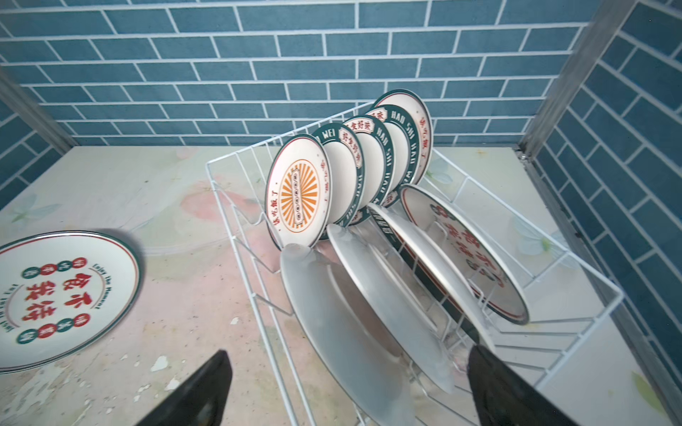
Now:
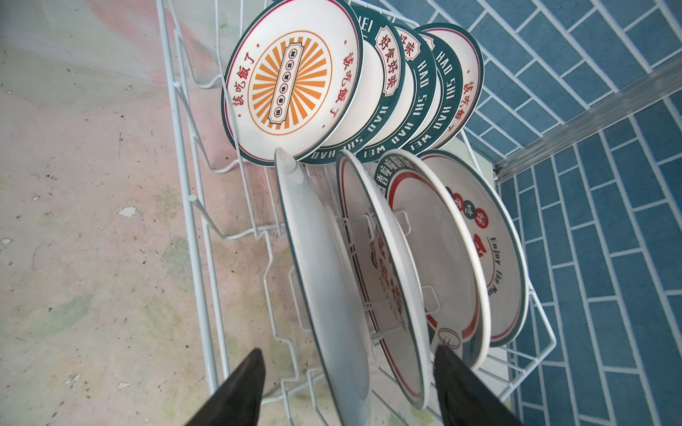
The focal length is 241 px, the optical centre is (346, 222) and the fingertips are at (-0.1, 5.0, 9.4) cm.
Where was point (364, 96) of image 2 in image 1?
[346, 176]
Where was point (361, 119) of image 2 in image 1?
[350, 191]
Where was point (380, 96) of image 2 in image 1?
[356, 170]
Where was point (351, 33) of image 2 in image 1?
[318, 149]
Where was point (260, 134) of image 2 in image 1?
[293, 235]
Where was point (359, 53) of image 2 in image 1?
[325, 158]
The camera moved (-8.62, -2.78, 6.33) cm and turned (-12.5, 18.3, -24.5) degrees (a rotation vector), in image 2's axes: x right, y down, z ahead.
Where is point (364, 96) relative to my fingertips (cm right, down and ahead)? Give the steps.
Match in image 1: (346, 176)
Lens distortion: small
Without the rotation = (346, 176) rotated by (12.5, -18.3, 24.5) degrees = (300, 104)
Shift in x = 300 − 364 = -64 px
Pixels from centre = 300 − 346 = -46 px
Depth = (focal length × move right − pixels from centre × move ahead) / shift = (241 × (-8.62) − (-46) × 6.33) / (-64) = (-2077.42 − (-291.18)) / (-64) = -1786.24 / (-64) = 27.9 cm
Right of the camera ≈ 2.1 cm
Down from the camera ≈ -13.9 cm
Offset = (right, down, depth) − fingertips = (2.1, -13.9, 27.9) − (-0.1, 5.0, 9.4) = (2.2, -18.9, 18.5) cm
Would the fingertips close on that exact spot? no
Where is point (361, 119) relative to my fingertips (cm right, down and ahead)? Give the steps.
Match in image 1: (350, 191)
Lens distortion: small
Without the rotation = (350, 191) rotated by (12.5, -18.3, 24.5) degrees = (297, 122)
Shift in x = 297 − 361 = -64 px
Pixels from centre = 297 − 346 = -49 px
Depth = (focal length × move right − pixels from centre × move ahead) / shift = (241 × (-8.62) − (-49) × 6.33) / (-64) = (-2077.42 − (-310.17)) / (-64) = -1767.25 / (-64) = 27.6 cm
Right of the camera ≈ 1.7 cm
Down from the camera ≈ -11.2 cm
Offset = (right, down, depth) − fingertips = (1.7, -11.2, 27.6) − (-0.1, 5.0, 9.4) = (1.8, -16.2, 18.2) cm
Would the fingertips close on that exact spot? no
